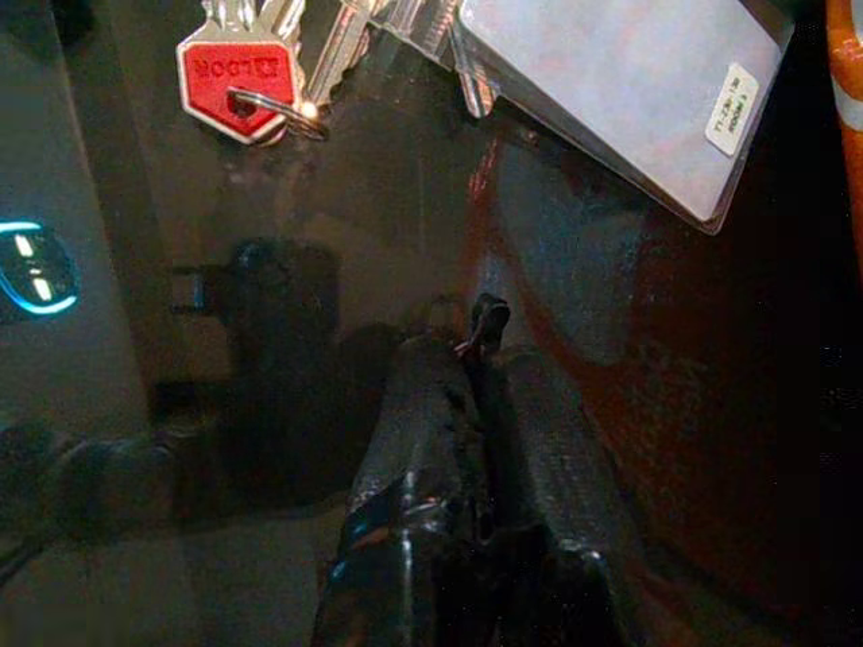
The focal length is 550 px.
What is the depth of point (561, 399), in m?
0.08
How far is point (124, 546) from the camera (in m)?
0.10
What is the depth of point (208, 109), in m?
0.10
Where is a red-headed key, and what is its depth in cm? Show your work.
Position in the image: (232, 53)
Opposite edges: (211, 124), (265, 27)
Span in pixels = sqrt((265 - 211)**2 + (124 - 27)**2) = 111 px
Real span ~ 2.0 cm
Depth = focal length * real span / span in pixels = 550 * 2.0 / 111 = 9.9 cm
